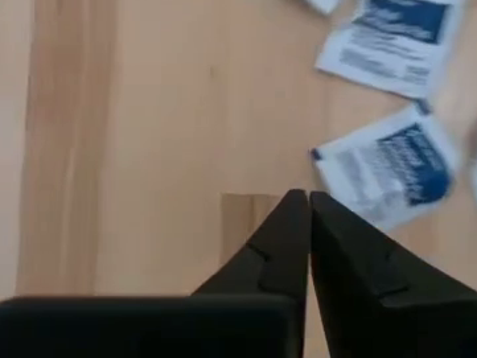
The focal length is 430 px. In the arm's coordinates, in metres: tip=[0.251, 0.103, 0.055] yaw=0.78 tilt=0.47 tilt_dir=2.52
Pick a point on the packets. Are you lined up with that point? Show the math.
Packets: pixel (389, 24)
Where the gripper would land: (308, 195)
Gap right in the picture: about 0.034 m
Gap up in the picture: about 0.071 m
Picture right, in the arm's axes = (cos(yaw), sin(yaw)) = (cos(0.78), sin(0.78)) = (0.711, 0.703)
Picture up, in the arm's axes = (-sin(yaw), cos(yaw)) = (-0.703, 0.711)
Move = gap right * picture right + gap up * picture up = 0.034 * (0.711, 0.703) + 0.071 * (-0.703, 0.711) = (-0.026, 0.074) m
New position = tip + move = (0.251, 0.103) + (-0.026, 0.074) = (0.225, 0.177) m
Length of the move = sqrt((-0.026)^2 + 0.074^2) = 0.078 m
Lined up (within 0.02 m)? 0.078 >= 0.02, so no
